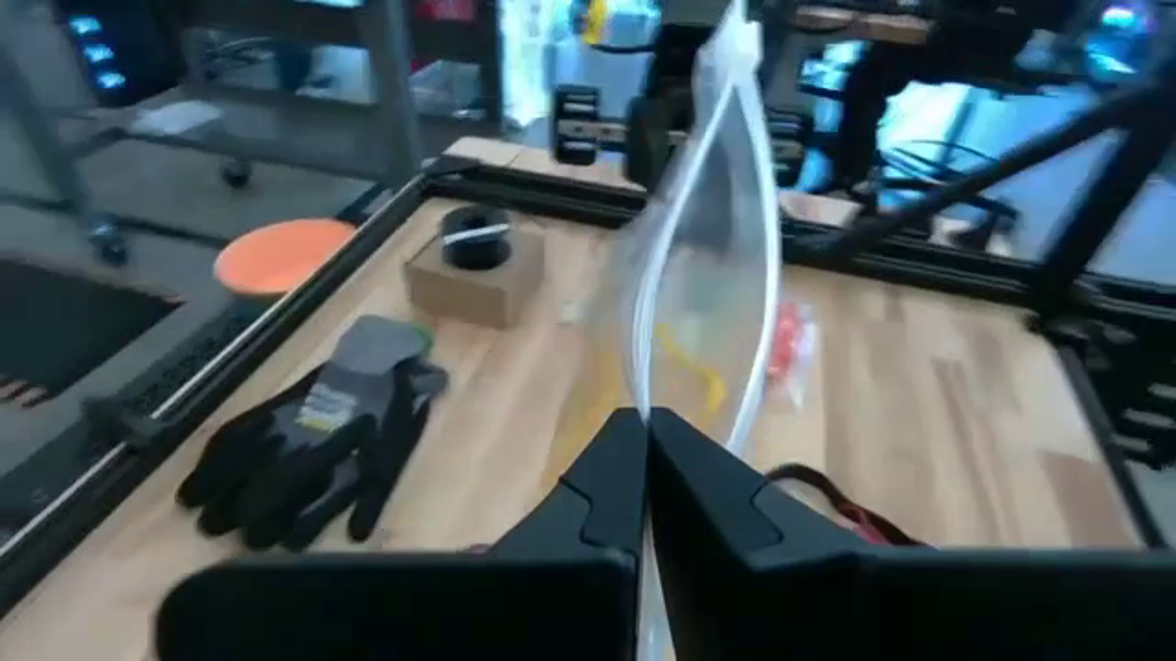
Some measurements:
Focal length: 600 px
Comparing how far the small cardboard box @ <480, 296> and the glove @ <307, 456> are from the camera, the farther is the small cardboard box.
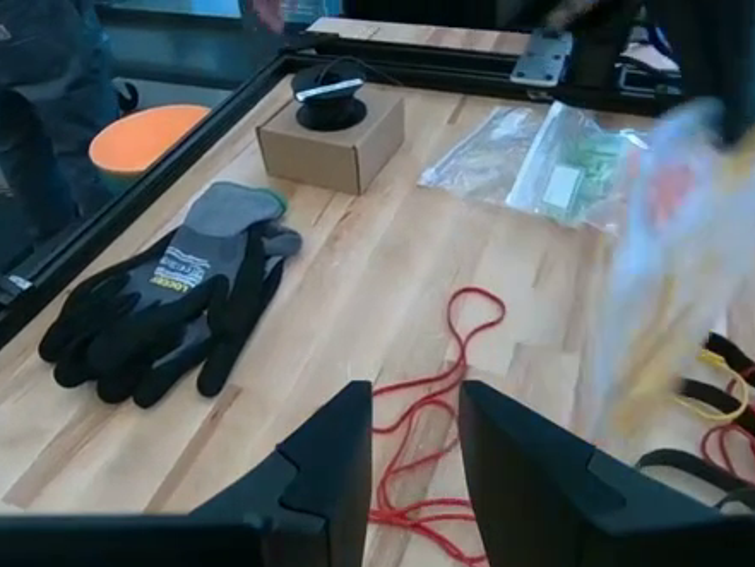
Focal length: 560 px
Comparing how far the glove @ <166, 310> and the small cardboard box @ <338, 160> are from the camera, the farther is the small cardboard box.
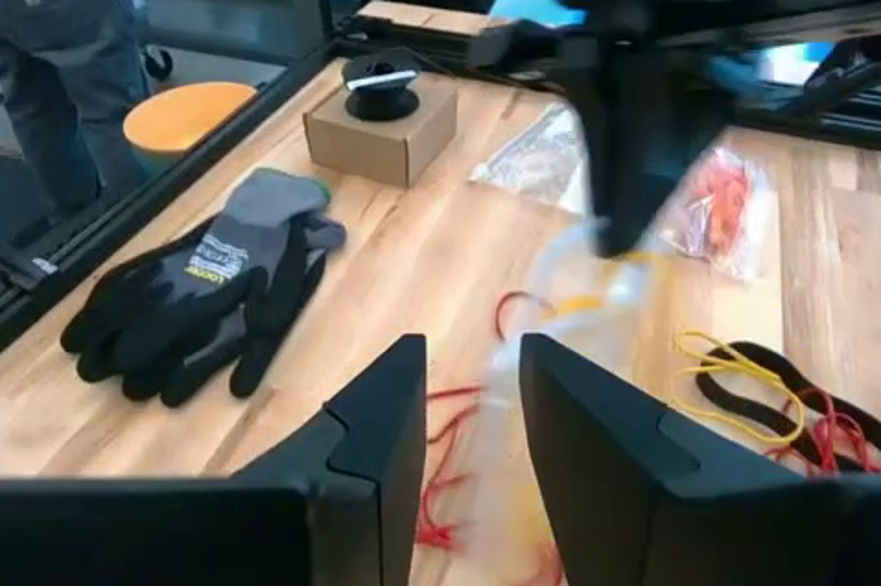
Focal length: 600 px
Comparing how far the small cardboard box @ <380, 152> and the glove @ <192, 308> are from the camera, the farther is the small cardboard box.
